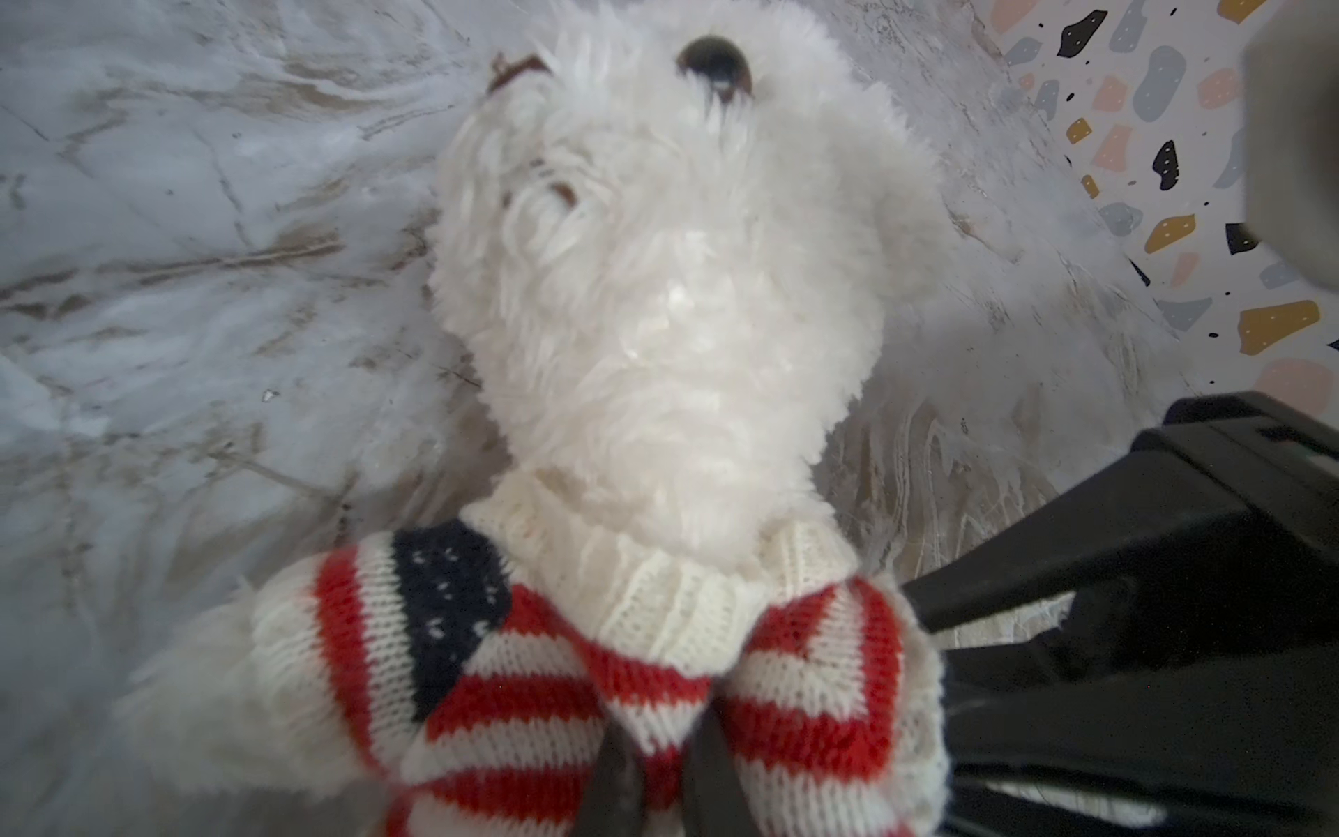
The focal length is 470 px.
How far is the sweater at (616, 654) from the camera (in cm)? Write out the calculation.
Real size ≈ 12.2 cm
Edges: (254, 654), (936, 654)
Size in pixels = 936 − 254 = 682 px
Depth = focal length × real size ÷ size in pixels = 470 × 12.2 ÷ 682 = 8.4 cm
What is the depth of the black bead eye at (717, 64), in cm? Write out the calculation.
Real size ≈ 1.6 cm
Edges: (690, 43), (751, 91)
Size in pixels = √((751 − 690)² + (91 − 43)²) = 78 px
Depth = focal length × real size ÷ size in pixels = 470 × 1.6 ÷ 78 = 9.6 cm
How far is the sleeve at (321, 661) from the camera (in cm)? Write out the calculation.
Real size ≈ 4.0 cm
Edges: (276, 576), (383, 776)
Size in pixels = √((383 − 276)² + (776 − 576)²) = 227 px
Depth = focal length × real size ÷ size in pixels = 470 × 4.0 ÷ 227 = 8.3 cm
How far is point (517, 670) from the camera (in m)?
0.081
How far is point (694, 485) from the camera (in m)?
0.085
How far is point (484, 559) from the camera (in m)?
0.088
